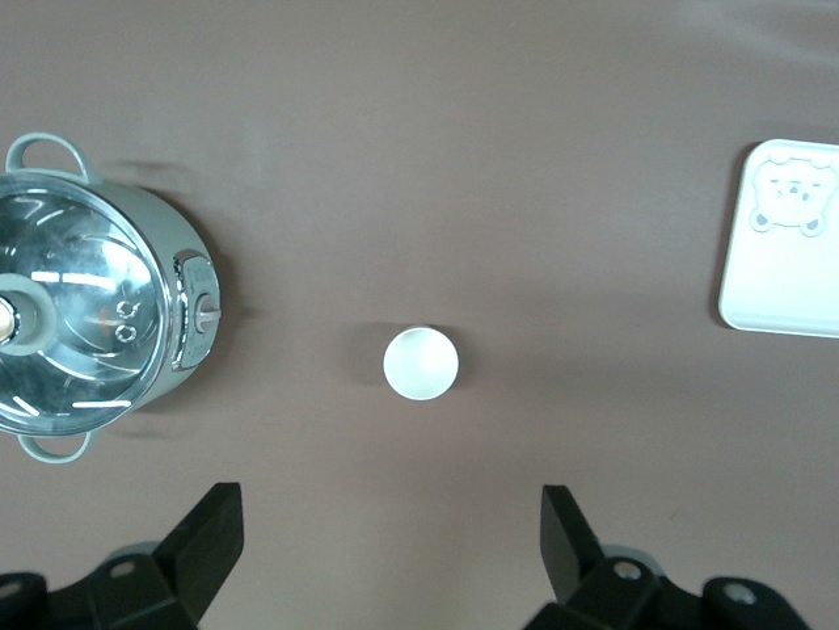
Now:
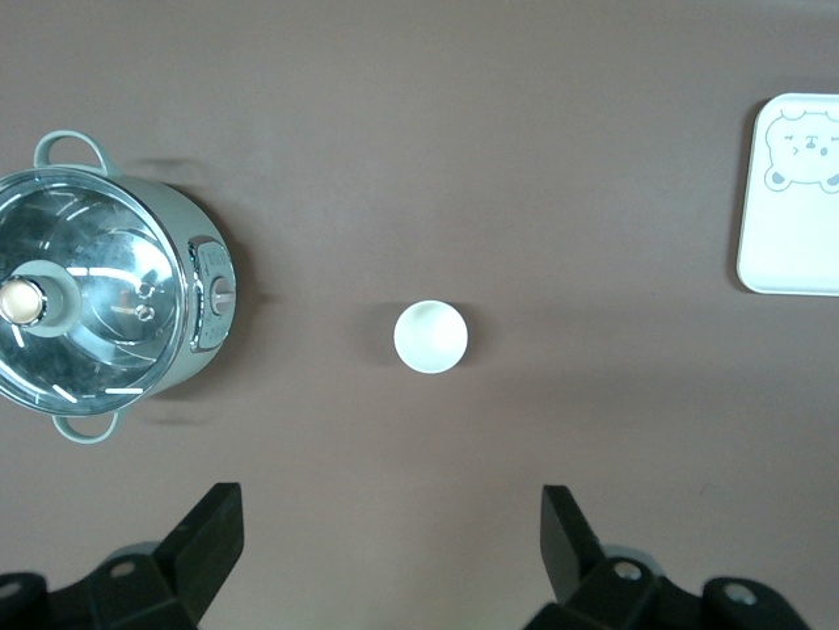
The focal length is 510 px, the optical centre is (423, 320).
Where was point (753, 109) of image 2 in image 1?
[742, 151]
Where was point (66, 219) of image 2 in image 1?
[36, 223]
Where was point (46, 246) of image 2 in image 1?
[13, 251]
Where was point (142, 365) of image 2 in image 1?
[120, 378]
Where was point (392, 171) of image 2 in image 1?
[387, 189]
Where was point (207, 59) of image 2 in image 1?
[197, 61]
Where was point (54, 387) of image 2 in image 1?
[23, 406]
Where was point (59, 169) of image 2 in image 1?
[34, 175]
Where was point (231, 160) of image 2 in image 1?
[218, 168]
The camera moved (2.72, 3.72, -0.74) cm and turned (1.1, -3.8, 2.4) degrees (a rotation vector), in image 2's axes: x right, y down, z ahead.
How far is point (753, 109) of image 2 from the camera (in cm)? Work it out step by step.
In image 1: (742, 151)
Lens distortion: small
With the camera's turn undone = (742, 151) rotated by (-1.1, 3.8, -2.4) degrees = (781, 140)
Parallax in y = 140 - 109 = 31 px
Pixels from centre = 140 - 320 = -180 px
Depth = (focal length × move down - pixels from centre × move ahead) / parallax = (510 × 3.72 - (-180) × (-0.74)) / 31 = (1897.2 - 133.2) / 31 = 1764 / 31 = 56.9 cm
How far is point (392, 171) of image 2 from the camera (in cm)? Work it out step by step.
In image 1: (387, 189)
Lens distortion: small
With the camera's turn undone = (387, 189) rotated by (-1.1, 3.8, -2.4) degrees = (416, 201)
Parallax in y = 201 - 171 = 30 px
Pixels from centre = 201 - 320 = -119 px
Depth = (focal length × move down - pixels from centre × move ahead) / parallax = (510 × 3.72 - (-119) × (-0.74)) / 30 = (1897.2 - 88.06) / 30 = 1809.14 / 30 = 60.3 cm
